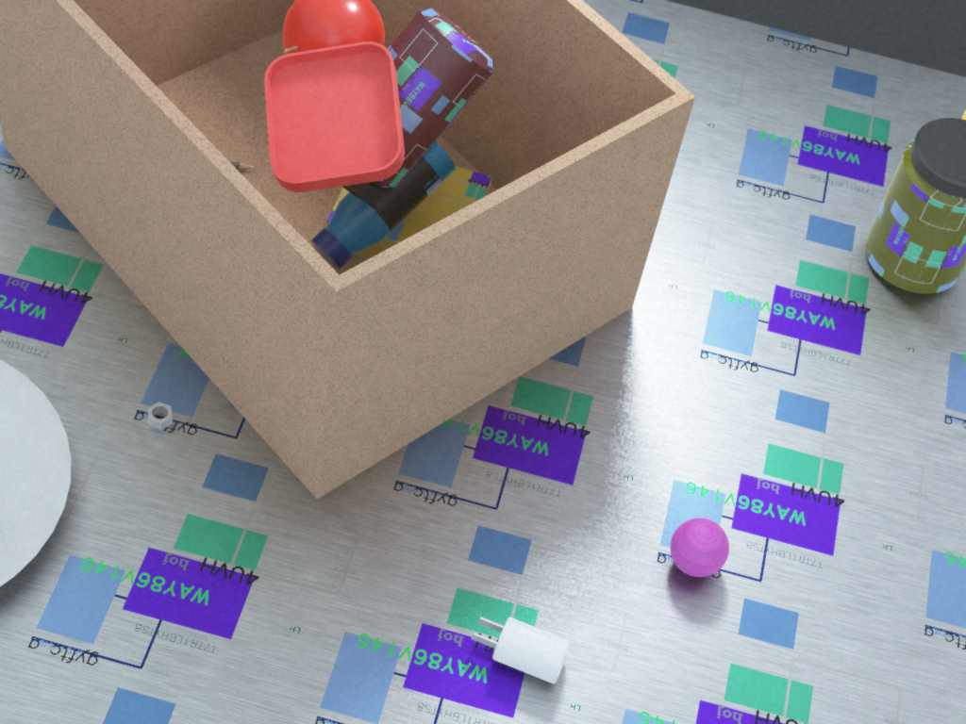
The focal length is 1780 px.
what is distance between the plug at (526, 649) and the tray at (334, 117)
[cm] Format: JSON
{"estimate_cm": 37.8}

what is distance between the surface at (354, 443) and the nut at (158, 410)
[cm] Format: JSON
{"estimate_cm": 14.7}

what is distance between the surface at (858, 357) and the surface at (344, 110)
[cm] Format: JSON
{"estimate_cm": 43.9}

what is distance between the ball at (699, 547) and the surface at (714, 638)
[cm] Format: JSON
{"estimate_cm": 6.2}

